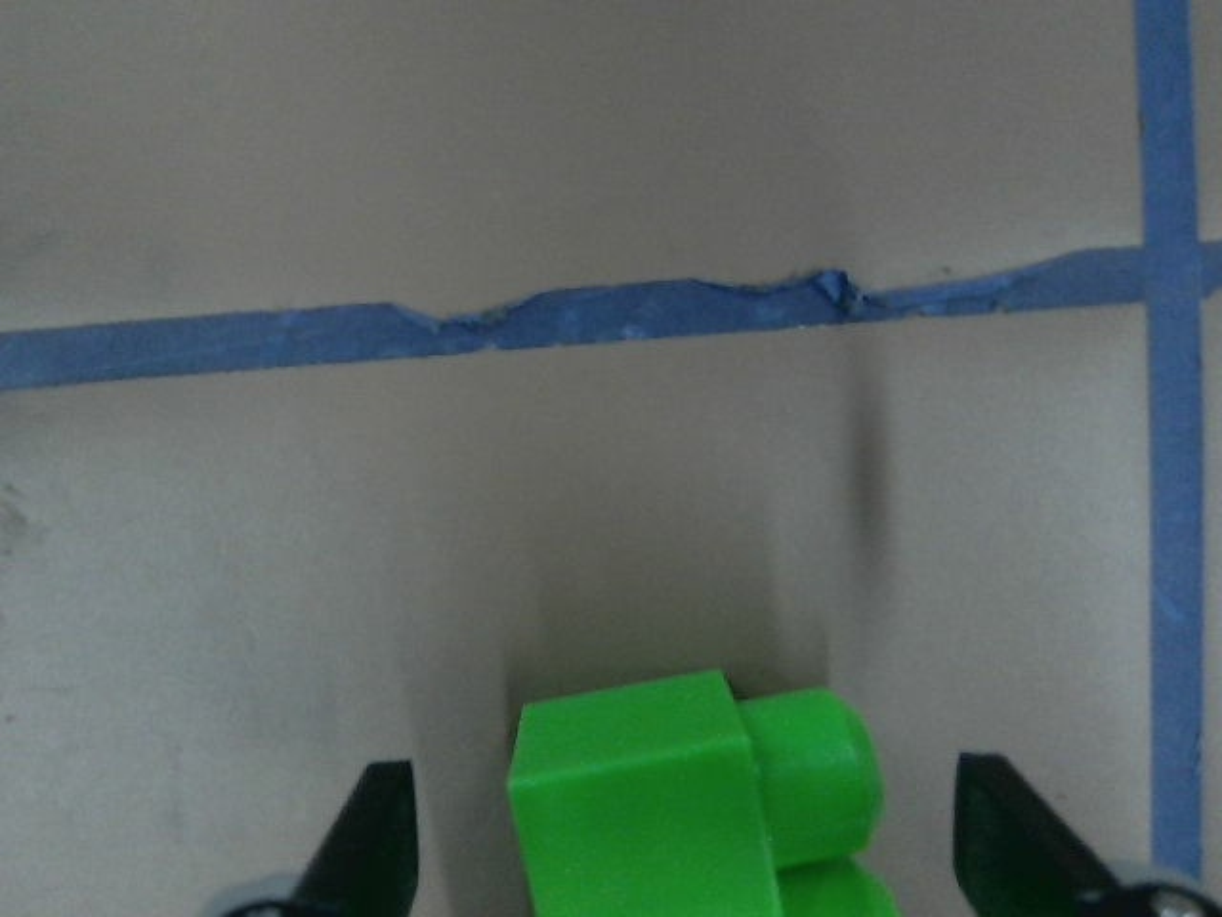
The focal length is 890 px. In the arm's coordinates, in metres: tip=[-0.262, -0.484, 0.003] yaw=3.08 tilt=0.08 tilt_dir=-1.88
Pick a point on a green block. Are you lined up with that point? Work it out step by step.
Green block: at (631, 803)
Going straight down, the gripper lands at: (680, 778)
Error right in the picture ≈ -0.009 m
Error up in the picture ≈ 0.006 m (as if seen from straight overhead; perspective puts the point's pixel below the landing spot)
Picture right, in the arm's axes = (cos(yaw), sin(yaw)) = (cos(3.08), sin(3.08)) = (-0.998, 0.062)
Picture up, in the arm's axes = (-sin(yaw), cos(yaw)) = (-0.062, -0.998)
Move = error right × picture right + error up × picture up = -0.009 × (-0.998, 0.062) + 0.006 × (-0.062, -0.998) = (0.009, -0.007) m
Goal = tip + move = (-0.262, -0.484) + (0.009, -0.007) = (-0.253, -0.491) m
Distance to move = √(0.009² + (-0.007)²) = 0.011 m
Lined up (within 0.02 m)? 0.011 < 0.02, so yes
